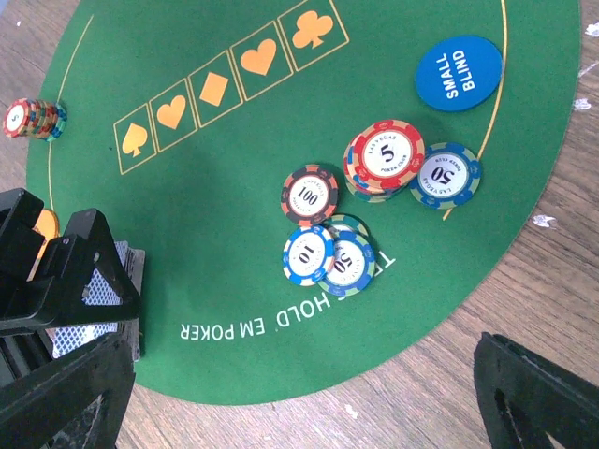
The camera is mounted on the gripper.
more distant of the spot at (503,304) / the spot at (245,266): The spot at (245,266)
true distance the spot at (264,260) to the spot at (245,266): 1.5 centimetres
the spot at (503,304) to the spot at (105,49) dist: 41.9 centimetres
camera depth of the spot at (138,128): 33.0 centimetres
